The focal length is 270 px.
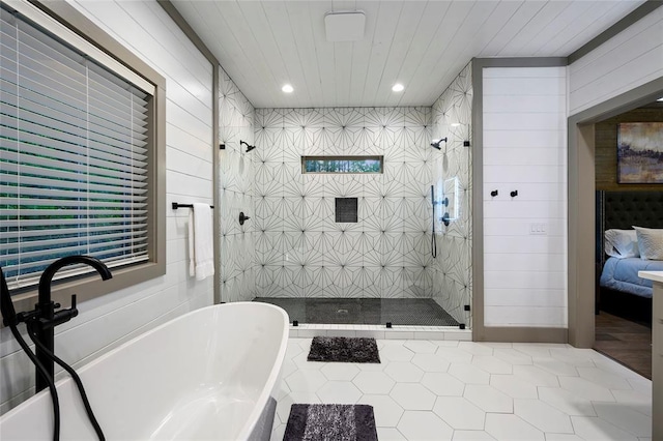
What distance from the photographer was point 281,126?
3637 mm

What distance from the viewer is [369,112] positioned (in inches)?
142

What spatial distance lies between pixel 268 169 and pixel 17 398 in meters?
2.97

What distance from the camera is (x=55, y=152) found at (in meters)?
1.12

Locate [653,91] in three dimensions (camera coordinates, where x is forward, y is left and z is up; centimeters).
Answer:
(183, -218, 88)

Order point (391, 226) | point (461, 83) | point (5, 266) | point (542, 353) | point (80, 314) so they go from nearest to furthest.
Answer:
point (5, 266), point (80, 314), point (542, 353), point (461, 83), point (391, 226)

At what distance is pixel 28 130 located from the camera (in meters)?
1.02

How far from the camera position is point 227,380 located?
1687mm

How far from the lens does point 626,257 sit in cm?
335

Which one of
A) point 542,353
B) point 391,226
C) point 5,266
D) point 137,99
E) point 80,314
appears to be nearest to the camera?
point 5,266

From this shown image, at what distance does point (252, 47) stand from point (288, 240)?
215cm

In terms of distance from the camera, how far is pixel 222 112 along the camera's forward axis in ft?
8.64

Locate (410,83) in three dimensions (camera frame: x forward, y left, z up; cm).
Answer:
(295, -87, 150)

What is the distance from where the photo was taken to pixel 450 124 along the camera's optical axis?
303 cm

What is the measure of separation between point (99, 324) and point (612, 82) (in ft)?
12.3

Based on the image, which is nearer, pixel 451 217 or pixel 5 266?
pixel 5 266

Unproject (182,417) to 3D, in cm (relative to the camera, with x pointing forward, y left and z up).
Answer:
(141, 78, -103)

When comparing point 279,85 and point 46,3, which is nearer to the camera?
point 46,3

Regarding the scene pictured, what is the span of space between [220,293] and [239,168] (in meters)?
1.42

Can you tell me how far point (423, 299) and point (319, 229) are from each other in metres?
1.55

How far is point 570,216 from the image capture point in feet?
8.09

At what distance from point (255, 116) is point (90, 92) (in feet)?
8.21

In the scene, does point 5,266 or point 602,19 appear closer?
point 5,266
